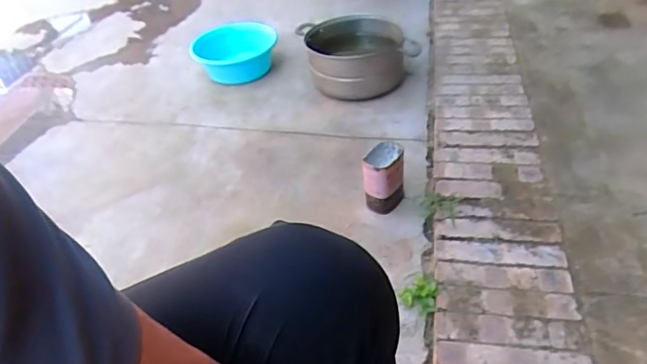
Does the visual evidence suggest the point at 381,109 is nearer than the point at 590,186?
No

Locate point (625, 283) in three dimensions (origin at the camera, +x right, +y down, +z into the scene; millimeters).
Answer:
(513, 172, 836)

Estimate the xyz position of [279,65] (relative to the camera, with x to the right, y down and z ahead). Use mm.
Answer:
(-152, -400, 1691)

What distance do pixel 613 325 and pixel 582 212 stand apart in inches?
9.96

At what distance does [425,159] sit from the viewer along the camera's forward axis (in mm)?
1211

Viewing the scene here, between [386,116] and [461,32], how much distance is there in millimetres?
498

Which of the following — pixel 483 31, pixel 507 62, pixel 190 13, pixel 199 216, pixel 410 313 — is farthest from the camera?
pixel 190 13

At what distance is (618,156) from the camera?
42.86 inches

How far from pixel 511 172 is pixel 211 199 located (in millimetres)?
673

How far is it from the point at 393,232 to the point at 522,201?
26.9cm

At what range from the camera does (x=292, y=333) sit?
1.041 feet

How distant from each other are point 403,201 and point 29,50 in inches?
60.61

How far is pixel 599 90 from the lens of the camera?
129.7cm

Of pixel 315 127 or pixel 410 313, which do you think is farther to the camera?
pixel 315 127

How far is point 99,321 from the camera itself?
22.9 centimetres

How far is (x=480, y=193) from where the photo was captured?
1029mm

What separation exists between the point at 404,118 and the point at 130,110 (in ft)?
2.725

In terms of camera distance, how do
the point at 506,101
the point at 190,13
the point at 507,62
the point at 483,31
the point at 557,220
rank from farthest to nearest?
1. the point at 190,13
2. the point at 483,31
3. the point at 507,62
4. the point at 506,101
5. the point at 557,220

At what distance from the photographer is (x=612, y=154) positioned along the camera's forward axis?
3.615 feet

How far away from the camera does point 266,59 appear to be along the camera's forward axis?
169.1cm

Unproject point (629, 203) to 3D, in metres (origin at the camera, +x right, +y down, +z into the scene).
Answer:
(0.603, 0.043, 0.968)

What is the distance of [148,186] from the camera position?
3.902 ft

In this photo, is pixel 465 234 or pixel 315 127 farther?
pixel 315 127
